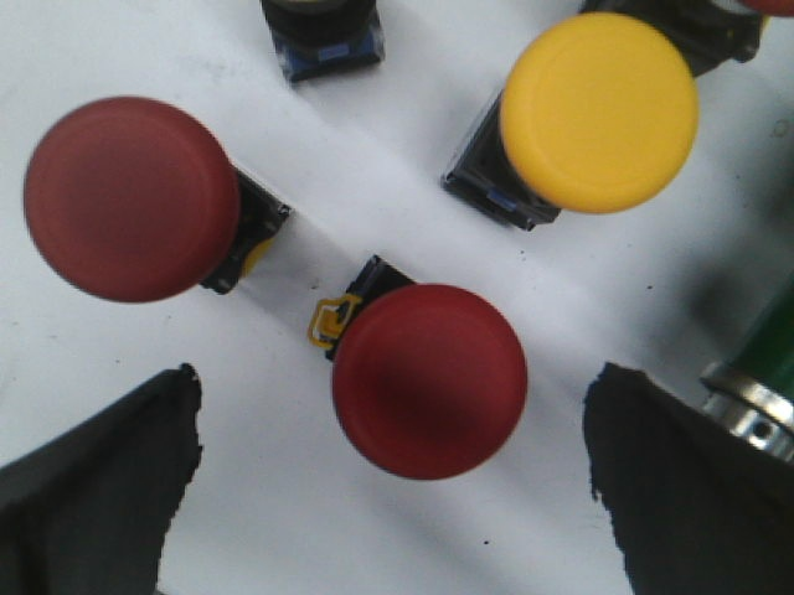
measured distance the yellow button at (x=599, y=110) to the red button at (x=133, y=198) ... 8.8 cm
